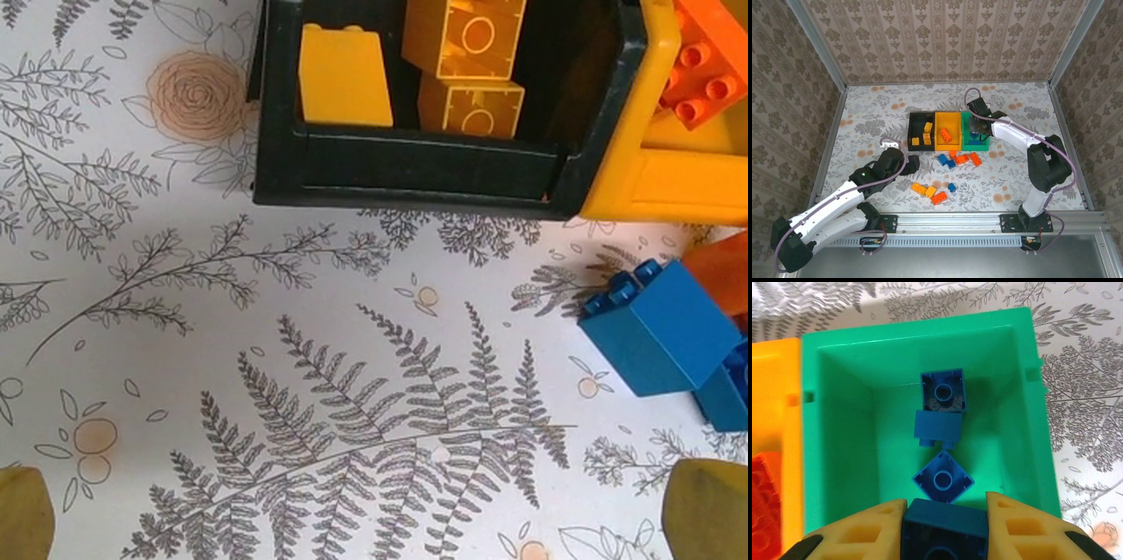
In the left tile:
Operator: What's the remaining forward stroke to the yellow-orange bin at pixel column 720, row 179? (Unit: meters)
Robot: 0.156 m.
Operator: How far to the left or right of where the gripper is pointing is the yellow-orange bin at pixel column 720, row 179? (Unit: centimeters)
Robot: Right 14.1 cm.
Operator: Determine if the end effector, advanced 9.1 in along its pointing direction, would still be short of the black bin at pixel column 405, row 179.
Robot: No.
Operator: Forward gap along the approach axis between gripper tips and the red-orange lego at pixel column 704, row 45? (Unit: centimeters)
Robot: 17.7 cm.
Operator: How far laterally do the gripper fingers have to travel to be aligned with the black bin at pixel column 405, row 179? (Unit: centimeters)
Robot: Right 1.8 cm.
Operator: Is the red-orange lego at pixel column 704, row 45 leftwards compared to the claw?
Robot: No.
